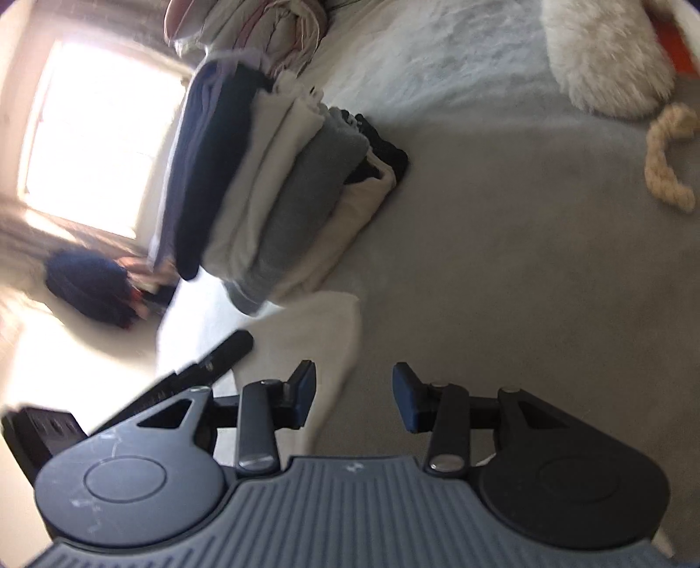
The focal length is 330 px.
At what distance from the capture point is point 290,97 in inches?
8.09

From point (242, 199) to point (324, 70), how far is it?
470 millimetres

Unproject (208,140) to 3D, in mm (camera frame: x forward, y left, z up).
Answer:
(187, 97, 101)

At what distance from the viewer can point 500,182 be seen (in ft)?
0.57

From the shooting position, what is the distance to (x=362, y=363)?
25.1 cm

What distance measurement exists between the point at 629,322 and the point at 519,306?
61mm

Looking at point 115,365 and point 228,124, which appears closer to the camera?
point 228,124

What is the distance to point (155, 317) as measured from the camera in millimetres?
2653

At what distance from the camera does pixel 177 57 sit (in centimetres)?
150.1

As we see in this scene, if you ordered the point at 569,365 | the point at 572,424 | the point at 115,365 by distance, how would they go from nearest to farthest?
1. the point at 572,424
2. the point at 569,365
3. the point at 115,365

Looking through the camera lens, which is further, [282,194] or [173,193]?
[282,194]

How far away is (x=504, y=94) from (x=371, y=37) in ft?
1.06

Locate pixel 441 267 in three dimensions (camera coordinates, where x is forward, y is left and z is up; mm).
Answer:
(205, -58, 15)

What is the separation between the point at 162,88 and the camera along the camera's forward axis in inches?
71.57

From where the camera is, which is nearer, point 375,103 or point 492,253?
point 492,253

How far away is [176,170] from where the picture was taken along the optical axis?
0.19 m

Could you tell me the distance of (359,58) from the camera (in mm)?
398

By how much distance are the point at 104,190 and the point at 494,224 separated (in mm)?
3047

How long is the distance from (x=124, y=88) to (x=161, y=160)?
0.73 metres

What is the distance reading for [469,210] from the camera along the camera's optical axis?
193mm

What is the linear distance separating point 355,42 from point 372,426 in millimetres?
553

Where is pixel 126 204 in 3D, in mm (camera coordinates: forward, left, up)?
(2262, 1957, 745)

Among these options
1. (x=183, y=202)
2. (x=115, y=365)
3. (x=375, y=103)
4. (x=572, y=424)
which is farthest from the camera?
(x=115, y=365)
